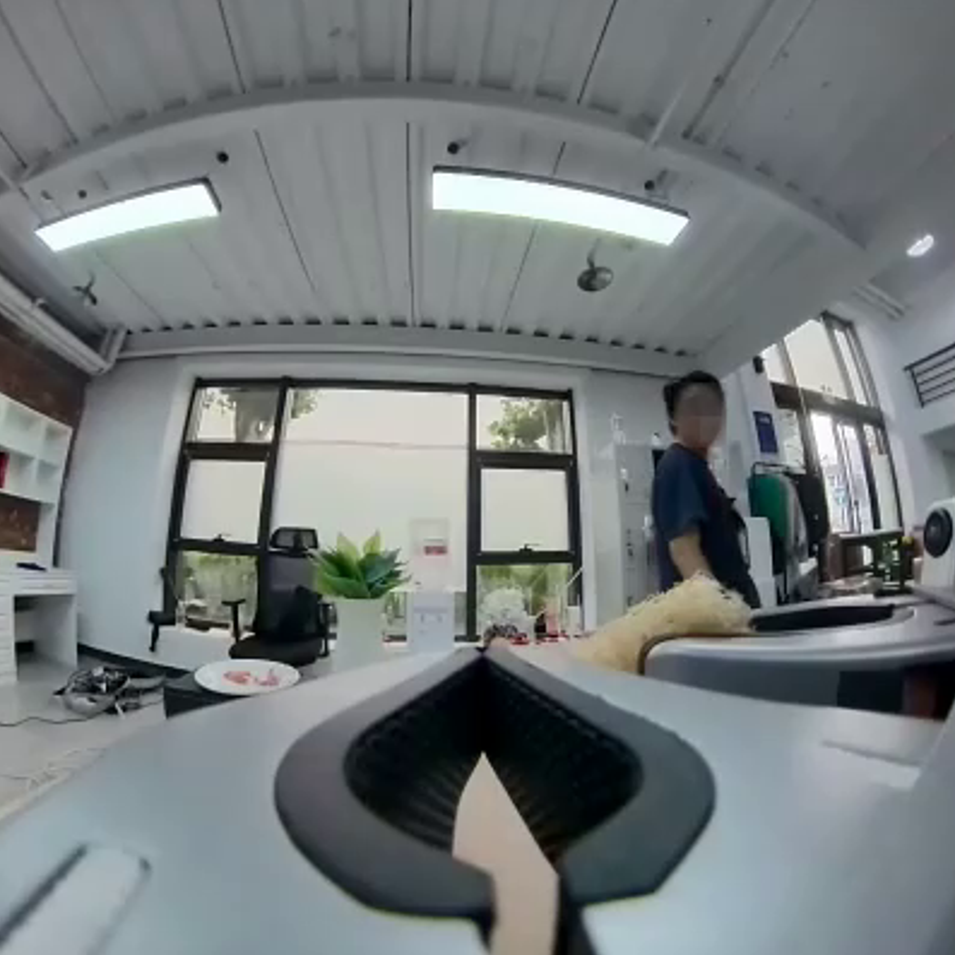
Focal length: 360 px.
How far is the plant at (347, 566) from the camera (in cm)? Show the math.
Actual size ≈ 11.7 cm
Opposite edges: (319, 569), (398, 563)
Size in pixels = √((398 - 319)² + (569 - 563)²) = 79 px
Distance = focal length × actual size / size in pixels = 360 × 11.7 / 79 = 53.3 cm
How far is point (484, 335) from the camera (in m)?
2.958
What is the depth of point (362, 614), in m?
0.489
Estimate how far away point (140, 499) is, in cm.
236.5
